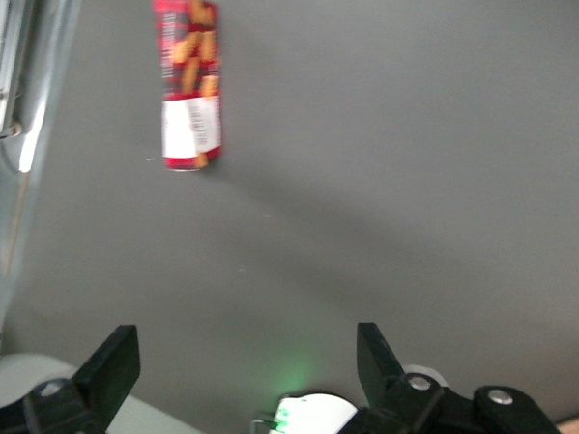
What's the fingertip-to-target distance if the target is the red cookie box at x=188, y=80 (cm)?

Approximately 40 centimetres

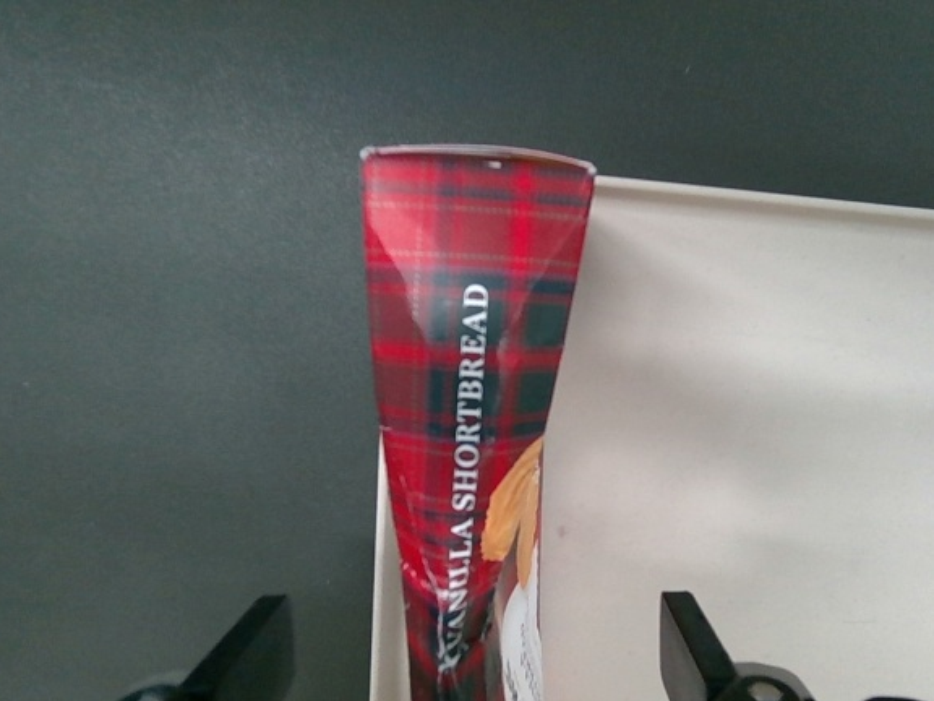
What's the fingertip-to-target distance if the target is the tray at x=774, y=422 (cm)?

Approximately 14 centimetres

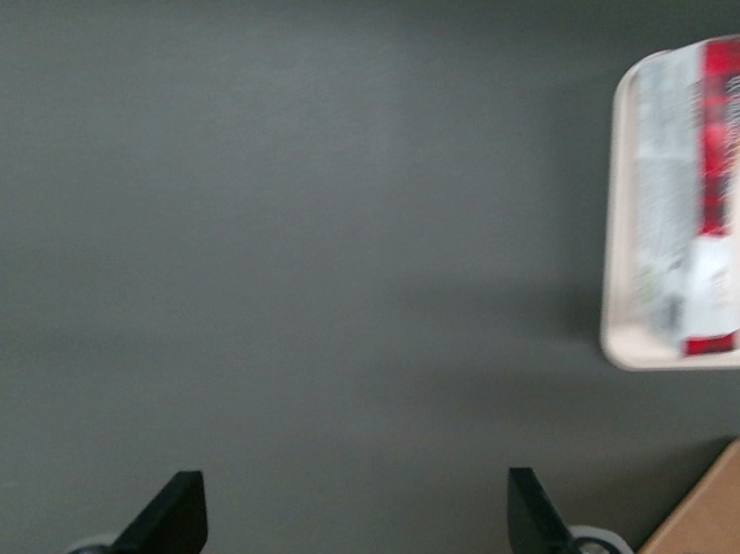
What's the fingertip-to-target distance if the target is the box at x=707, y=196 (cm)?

Approximately 31 centimetres

